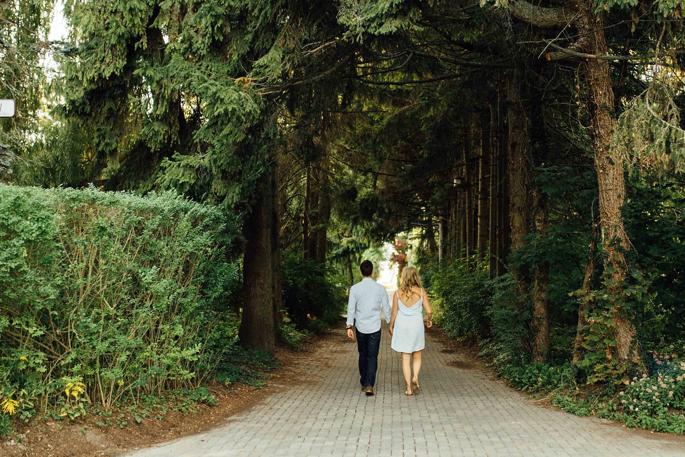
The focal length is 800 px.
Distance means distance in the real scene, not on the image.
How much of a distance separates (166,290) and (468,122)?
43.4 ft

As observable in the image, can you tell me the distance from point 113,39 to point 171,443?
6984 mm

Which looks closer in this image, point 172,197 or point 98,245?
point 98,245

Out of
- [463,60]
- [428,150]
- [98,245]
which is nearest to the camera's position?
[98,245]

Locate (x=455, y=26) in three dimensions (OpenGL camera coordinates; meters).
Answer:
(1.88, 3.33, -13.03)

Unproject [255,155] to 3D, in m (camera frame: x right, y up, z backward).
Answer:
(-1.34, 1.13, -12.37)

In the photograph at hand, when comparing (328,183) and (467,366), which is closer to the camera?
(467,366)

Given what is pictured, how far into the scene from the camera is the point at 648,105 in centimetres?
933

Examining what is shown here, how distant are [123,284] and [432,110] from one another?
39.2 feet

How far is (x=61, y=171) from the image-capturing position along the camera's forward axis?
46.0 ft

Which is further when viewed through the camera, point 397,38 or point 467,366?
point 467,366

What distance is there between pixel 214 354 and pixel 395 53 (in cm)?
551

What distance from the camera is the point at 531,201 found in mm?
15537

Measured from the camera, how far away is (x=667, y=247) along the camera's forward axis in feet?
34.0

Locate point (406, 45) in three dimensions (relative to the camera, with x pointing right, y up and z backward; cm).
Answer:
(98, 281, -1214)

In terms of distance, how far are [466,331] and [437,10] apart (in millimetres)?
11942

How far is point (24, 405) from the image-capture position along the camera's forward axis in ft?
25.7

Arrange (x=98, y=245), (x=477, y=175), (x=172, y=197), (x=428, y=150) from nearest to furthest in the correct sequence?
(x=98, y=245) < (x=172, y=197) < (x=428, y=150) < (x=477, y=175)

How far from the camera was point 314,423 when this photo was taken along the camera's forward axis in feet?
30.7

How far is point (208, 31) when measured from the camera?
12.3 meters

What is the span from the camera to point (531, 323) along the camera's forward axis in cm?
1389

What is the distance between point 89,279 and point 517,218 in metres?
9.29

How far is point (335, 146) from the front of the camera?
23.9 metres
